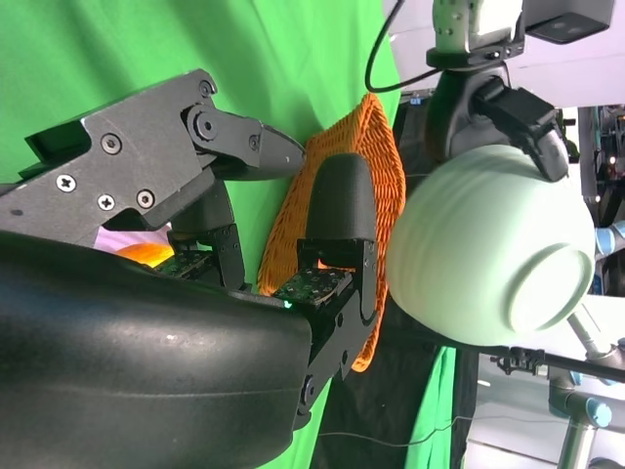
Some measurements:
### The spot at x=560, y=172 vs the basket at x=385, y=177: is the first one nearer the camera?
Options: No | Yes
Yes

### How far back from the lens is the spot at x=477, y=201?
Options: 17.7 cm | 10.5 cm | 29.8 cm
29.8 cm

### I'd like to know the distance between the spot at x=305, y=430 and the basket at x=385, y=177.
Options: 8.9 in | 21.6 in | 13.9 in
13.9 in

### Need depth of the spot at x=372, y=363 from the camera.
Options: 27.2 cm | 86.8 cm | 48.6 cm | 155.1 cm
86.8 cm

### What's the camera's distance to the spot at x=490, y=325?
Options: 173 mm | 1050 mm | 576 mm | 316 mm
316 mm

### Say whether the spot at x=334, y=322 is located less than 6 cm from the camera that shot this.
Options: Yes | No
No

